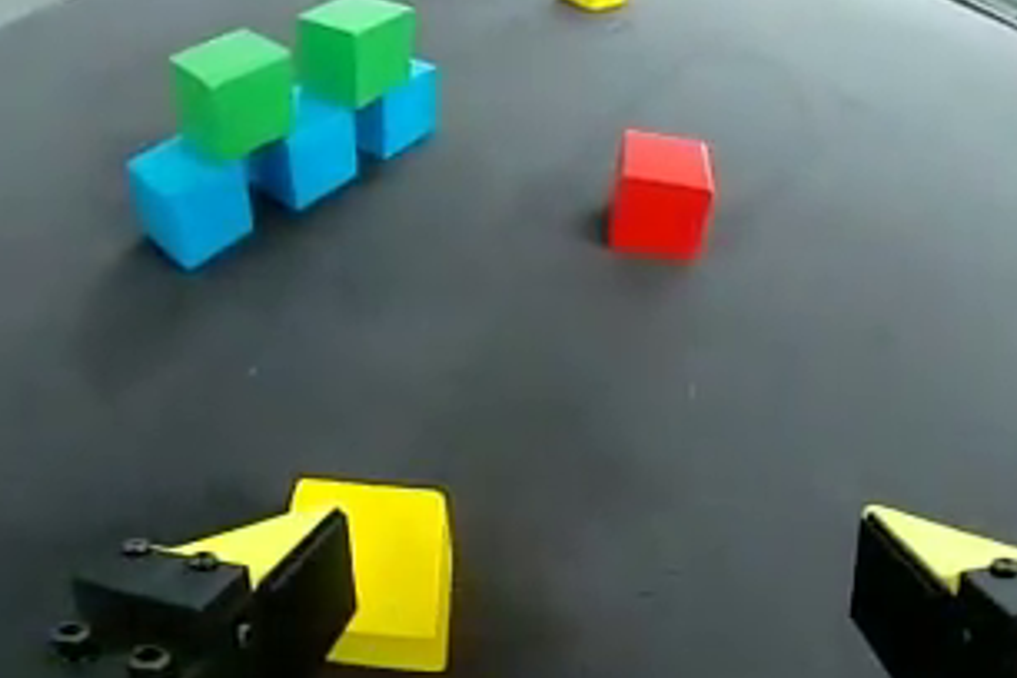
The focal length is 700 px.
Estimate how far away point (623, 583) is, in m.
0.15
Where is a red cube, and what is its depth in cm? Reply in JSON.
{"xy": [669, 171], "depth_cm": 22.6}
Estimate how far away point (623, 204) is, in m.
0.23
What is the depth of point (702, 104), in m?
0.33
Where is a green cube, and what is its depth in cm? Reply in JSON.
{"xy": [230, 81], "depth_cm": 17.9}
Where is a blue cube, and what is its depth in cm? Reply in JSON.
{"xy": [187, 197], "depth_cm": 18.5}
